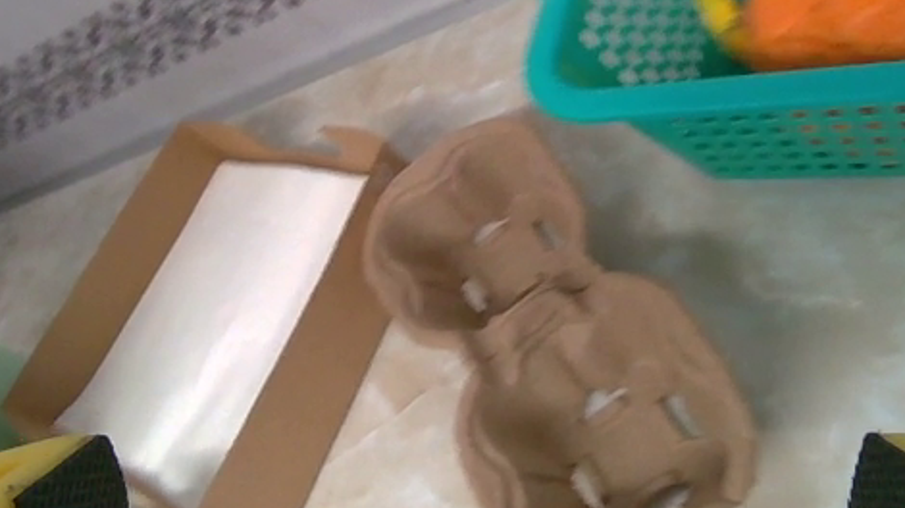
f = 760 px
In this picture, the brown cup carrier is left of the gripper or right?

right

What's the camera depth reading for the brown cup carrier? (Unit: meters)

0.313 metres

